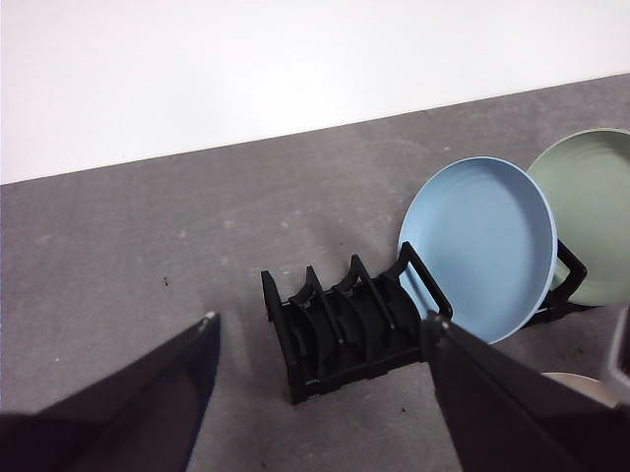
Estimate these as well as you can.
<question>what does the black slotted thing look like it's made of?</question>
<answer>black plastic, by the look of it</answer>
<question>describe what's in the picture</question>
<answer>A black slotted rack sits on a dark grey-brown surface with a light blue plate and a pale green plate to its right, part of a pale round item at the lower right, and blurry dark gripper fingers at the bottom.</answer>
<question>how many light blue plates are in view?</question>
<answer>There is one light blue plate.</answer>
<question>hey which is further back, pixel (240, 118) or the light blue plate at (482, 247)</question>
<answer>Pixel (240, 118).</answer>
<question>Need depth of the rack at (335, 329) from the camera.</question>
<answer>441mm.</answer>
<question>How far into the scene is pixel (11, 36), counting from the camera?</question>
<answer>591mm.</answer>
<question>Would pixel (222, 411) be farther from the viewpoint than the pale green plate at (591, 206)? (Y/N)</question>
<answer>N.</answer>
